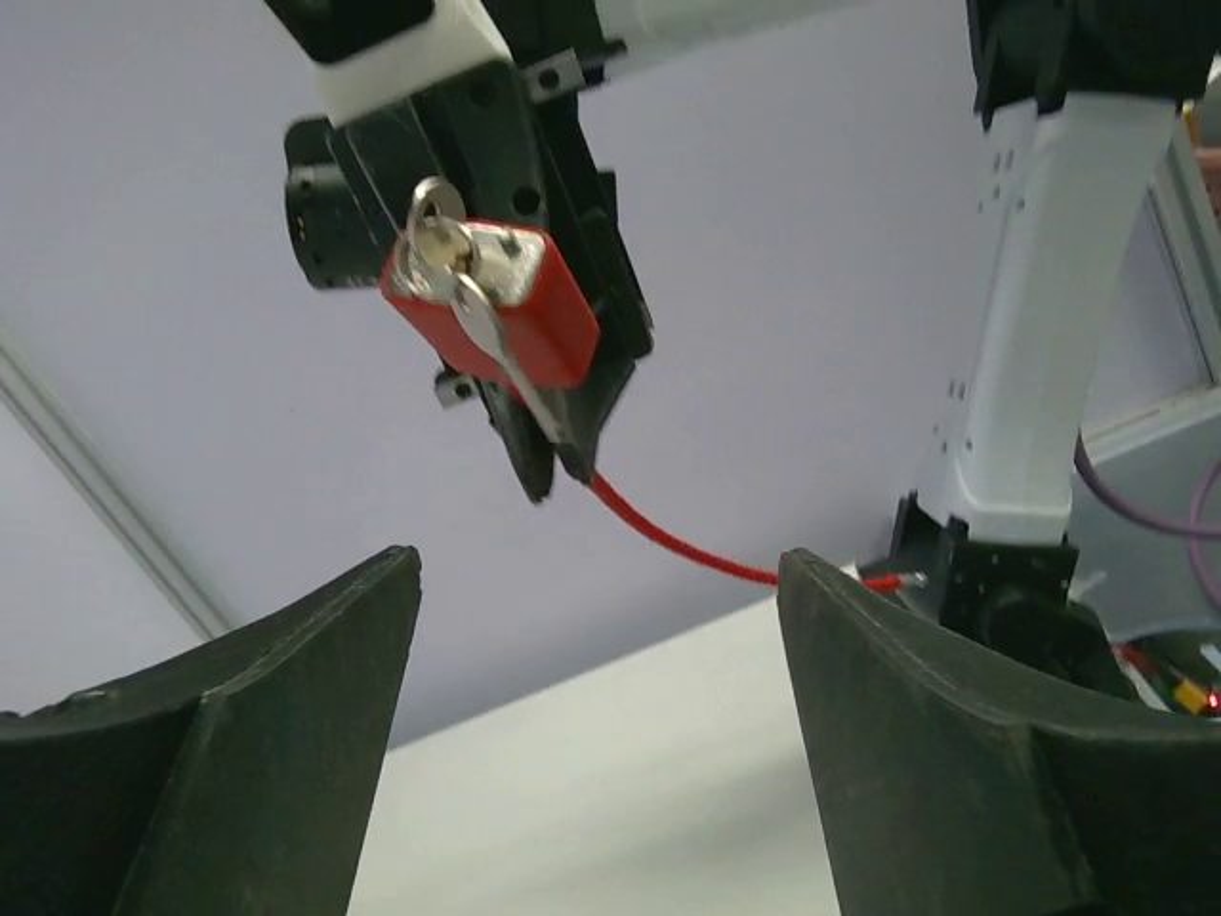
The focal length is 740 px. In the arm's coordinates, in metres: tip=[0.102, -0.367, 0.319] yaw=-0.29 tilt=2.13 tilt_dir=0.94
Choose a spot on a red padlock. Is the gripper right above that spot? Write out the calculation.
Red padlock: at (523, 275)
Spot straight below the gripper: (596, 561)
Offset right in the image ≈ 0.016 m, after correcting for the viewing angle (in raw pixels, the point is left of the landing spot)
Offset up in the image ≈ -0.008 m, after correcting for the viewing angle (in raw pixels, the point is above the landing spot)
Image right, in the arm's axes = (cos(yaw), sin(yaw)) = (cos(-0.29), sin(-0.29)) = (0.958, -0.286)
Image up, in the arm's axes = (-sin(yaw), cos(yaw)) = (0.286, 0.958)
Move = offset right × image right + offset up × image up = 0.016 × (0.958, -0.286) + (-0.008) × (0.286, 0.958) = (0.013, -0.012) m
Target = tip + move = (0.102, -0.367) + (0.013, -0.012) = (0.115, -0.379) m
Distance to move = √(0.013² + (-0.012)²) = 0.018 m
Lined up (within 0.02 m)? 0.018 < 0.02, so yes
